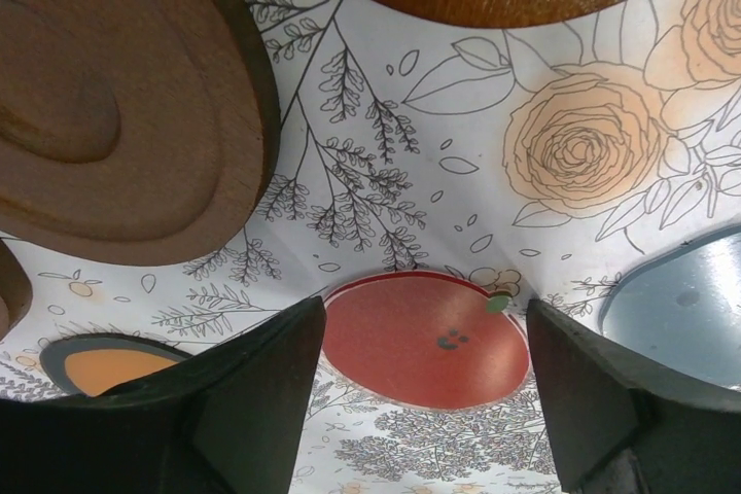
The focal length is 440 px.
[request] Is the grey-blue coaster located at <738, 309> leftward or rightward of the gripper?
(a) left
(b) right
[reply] b
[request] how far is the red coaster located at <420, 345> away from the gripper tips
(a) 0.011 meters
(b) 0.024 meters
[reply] b
